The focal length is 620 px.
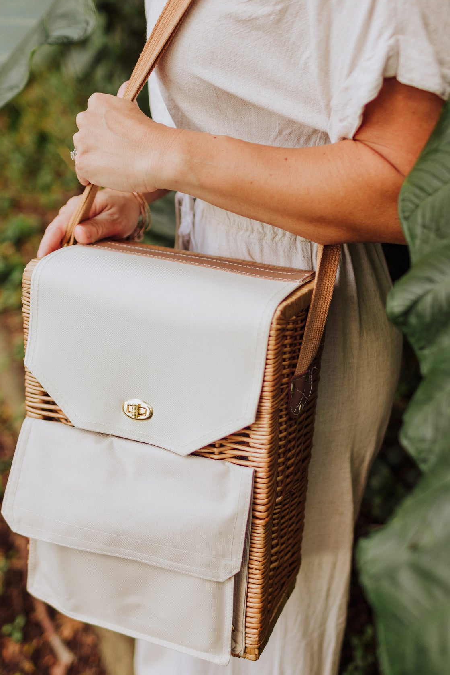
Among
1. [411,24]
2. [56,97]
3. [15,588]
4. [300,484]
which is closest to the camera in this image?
[411,24]

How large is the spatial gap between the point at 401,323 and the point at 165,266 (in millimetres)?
354

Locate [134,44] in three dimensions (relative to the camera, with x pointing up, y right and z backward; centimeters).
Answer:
(93, -29, -200)

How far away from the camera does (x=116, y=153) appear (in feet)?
2.72

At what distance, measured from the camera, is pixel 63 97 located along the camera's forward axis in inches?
148

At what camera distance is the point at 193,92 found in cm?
86

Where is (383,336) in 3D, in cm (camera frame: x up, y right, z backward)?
(0, 25, -97)

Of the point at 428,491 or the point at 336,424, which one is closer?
the point at 428,491

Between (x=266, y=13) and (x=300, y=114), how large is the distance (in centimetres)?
12

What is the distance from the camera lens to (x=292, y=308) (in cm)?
74

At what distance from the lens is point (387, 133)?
695 mm

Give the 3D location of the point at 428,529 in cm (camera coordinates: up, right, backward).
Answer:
(-13, 14, -42)

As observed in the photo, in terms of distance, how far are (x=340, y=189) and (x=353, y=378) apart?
1.12 feet

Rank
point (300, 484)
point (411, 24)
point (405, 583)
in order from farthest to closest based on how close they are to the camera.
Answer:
point (300, 484)
point (411, 24)
point (405, 583)

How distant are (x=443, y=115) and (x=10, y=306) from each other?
2.88m

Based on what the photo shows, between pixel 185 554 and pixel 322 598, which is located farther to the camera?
pixel 322 598

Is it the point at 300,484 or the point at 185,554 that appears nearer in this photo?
the point at 185,554

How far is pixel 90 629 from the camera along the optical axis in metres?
1.77

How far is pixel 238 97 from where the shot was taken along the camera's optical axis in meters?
0.83

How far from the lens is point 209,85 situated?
838mm

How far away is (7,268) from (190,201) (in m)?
2.63

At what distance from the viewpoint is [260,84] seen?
0.80 metres

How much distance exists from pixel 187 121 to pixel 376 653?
1429mm
